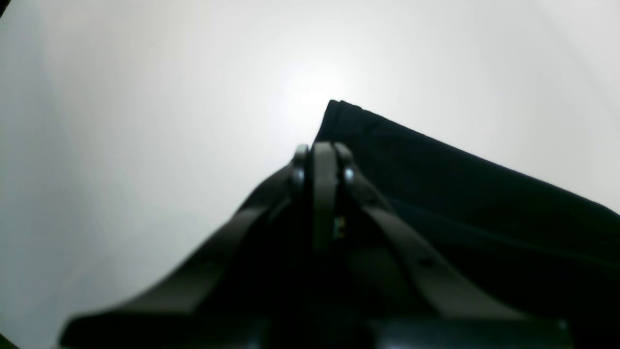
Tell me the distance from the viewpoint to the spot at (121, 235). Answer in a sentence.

The estimated depth of the spot at (121, 235) from the camera is 17.1 cm.

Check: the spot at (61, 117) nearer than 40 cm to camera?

Yes

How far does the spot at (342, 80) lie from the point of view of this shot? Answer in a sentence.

Measured from the camera, the spot at (342, 80) is 20.7 cm away.

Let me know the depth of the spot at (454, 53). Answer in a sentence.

The depth of the spot at (454, 53) is 22.2 cm.

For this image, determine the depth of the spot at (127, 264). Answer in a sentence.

The spot at (127, 264) lies at roughly 16.8 cm from the camera.

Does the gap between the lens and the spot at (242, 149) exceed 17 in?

No

